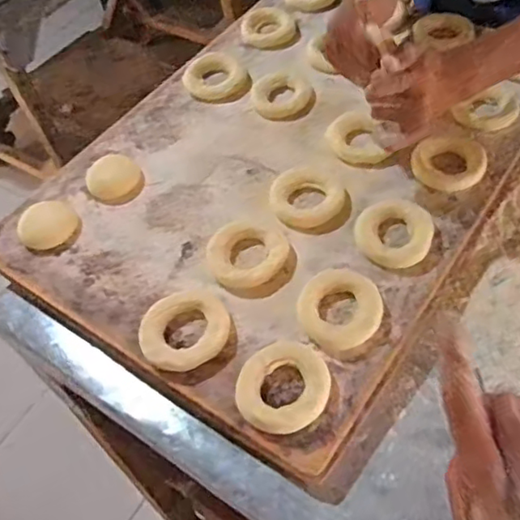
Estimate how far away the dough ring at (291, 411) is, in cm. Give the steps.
Endpoints: (235, 387), (331, 387)
Physical size ≈ 7.9 cm
Size in the image = 331 - 235 = 96 px
Focal length ≈ 600 px
Distance = focal length × physical size / size in the image = 600 × 7.9 / 96 = 49.4 cm
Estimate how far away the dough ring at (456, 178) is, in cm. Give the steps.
Endpoints: (410, 163), (487, 163)
Physical size ≈ 8.1 cm
Size in the image = 487 - 410 = 77 px
Distance = focal length × physical size / size in the image = 600 × 8.1 / 77 = 63.1 cm
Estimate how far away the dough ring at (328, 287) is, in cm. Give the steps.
Endpoints: (296, 309), (384, 309)
Physical size ≈ 7.8 cm
Size in the image = 384 - 296 = 88 px
Distance = focal length × physical size / size in the image = 600 × 7.8 / 88 = 53.2 cm
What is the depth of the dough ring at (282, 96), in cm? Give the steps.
Endpoints: (251, 96), (314, 96)
Physical size ≈ 7.6 cm
Size in the image = 314 - 251 = 63 px
Distance = focal length × physical size / size in the image = 600 × 7.6 / 63 = 72.4 cm
